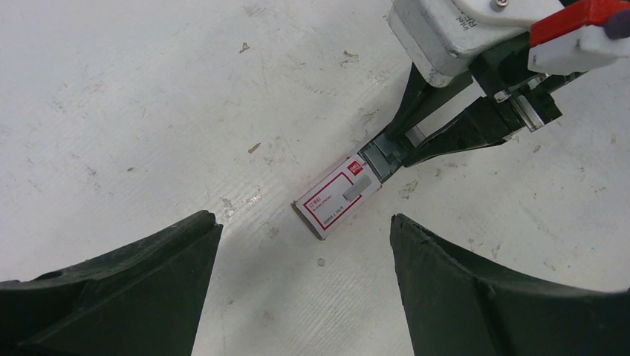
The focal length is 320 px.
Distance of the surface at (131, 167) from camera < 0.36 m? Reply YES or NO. YES
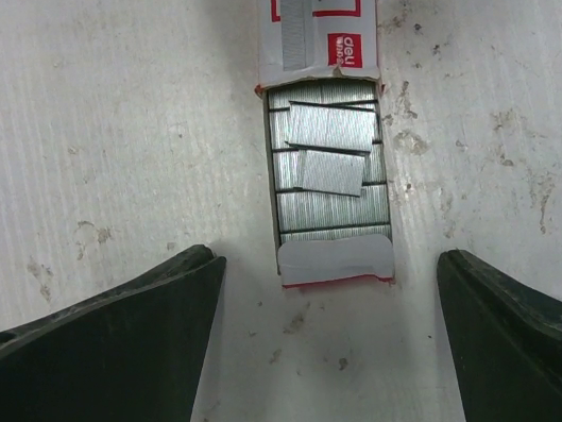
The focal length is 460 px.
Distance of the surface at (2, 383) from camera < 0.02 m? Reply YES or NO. NO
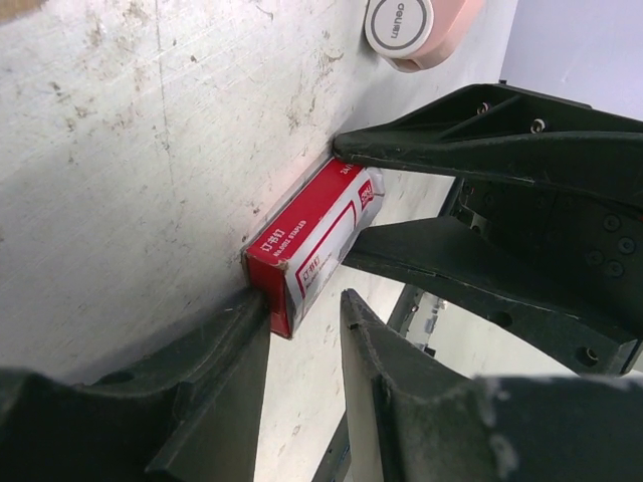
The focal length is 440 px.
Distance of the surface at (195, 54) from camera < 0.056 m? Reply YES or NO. NO
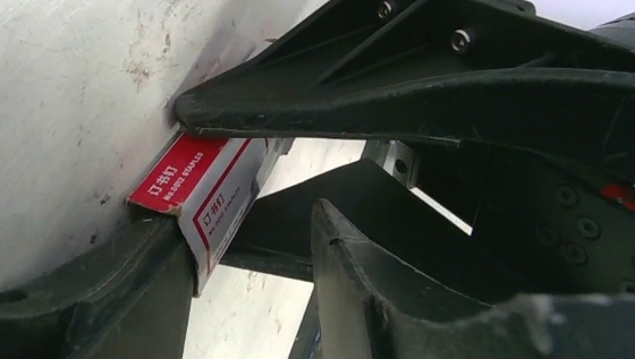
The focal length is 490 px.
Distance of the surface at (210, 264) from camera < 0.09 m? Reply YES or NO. NO
